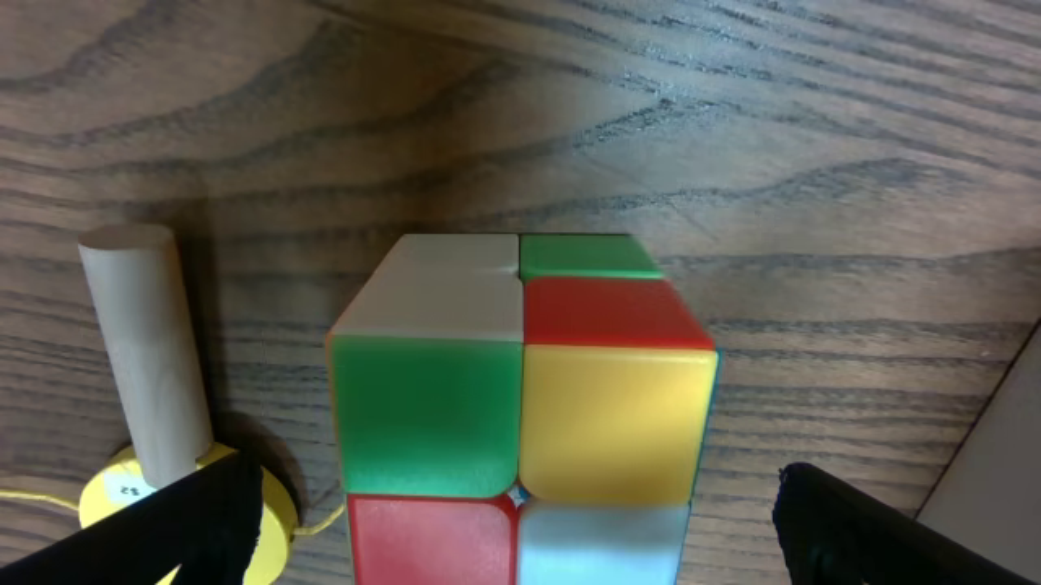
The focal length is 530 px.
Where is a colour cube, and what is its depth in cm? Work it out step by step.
Location: (522, 350)
Edges: (334, 409), (708, 409)
Apparent span = 708 - 334 = 374 px
Actual span ~ 4.8 cm
Depth = focal length * actual span / apparent span = 530 * 4.8 / 374 = 6.8 cm
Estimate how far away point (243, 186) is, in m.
0.11
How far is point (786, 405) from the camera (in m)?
0.13
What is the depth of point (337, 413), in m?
0.07
